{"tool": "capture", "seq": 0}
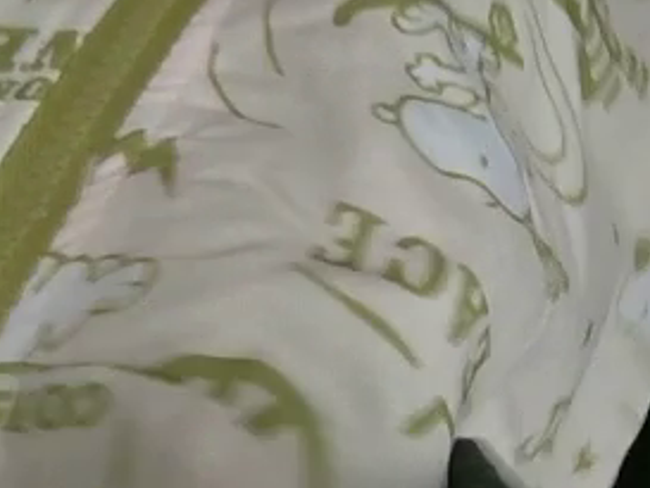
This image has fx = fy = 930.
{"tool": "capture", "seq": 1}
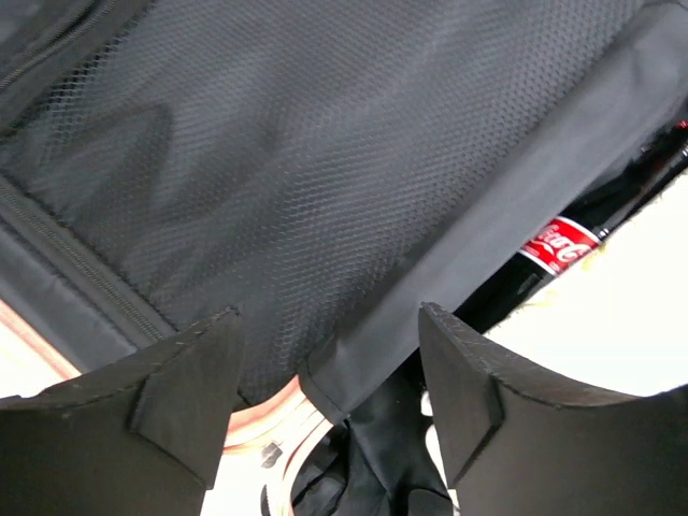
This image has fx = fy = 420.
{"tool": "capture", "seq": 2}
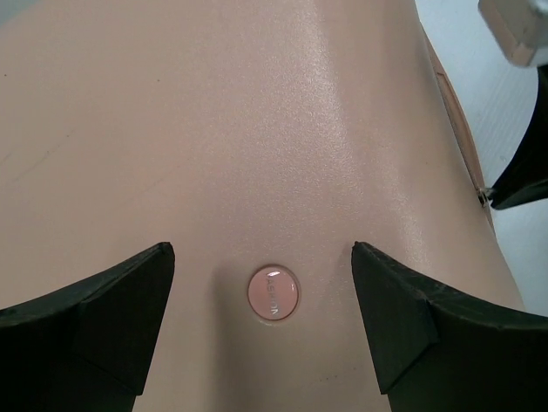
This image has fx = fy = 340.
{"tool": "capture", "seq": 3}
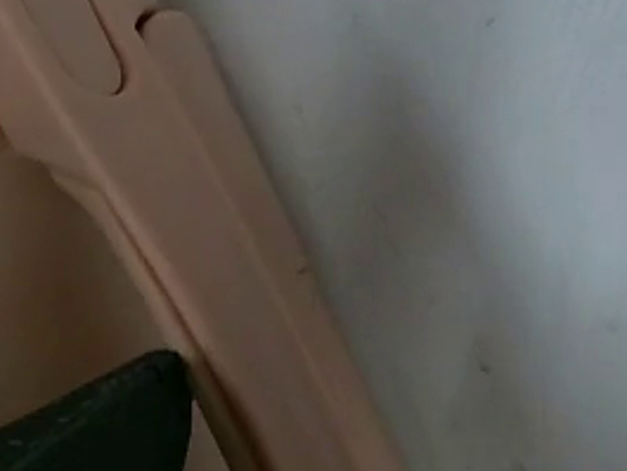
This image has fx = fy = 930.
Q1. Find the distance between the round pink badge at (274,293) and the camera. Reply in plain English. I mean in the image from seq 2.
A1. Estimated at 16.2 centimeters.

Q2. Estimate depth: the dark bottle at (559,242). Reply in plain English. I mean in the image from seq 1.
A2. Close to 25.0 centimeters.

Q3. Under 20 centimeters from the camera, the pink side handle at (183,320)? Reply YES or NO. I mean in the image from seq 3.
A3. YES

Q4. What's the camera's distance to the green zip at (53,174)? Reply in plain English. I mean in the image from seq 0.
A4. I'd say 15.4 centimeters.

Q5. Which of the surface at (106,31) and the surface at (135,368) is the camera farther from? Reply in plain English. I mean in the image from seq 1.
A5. The surface at (106,31), I'd say.

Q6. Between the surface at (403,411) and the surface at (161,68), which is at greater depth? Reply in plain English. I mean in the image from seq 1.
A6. My answer is the surface at (403,411).

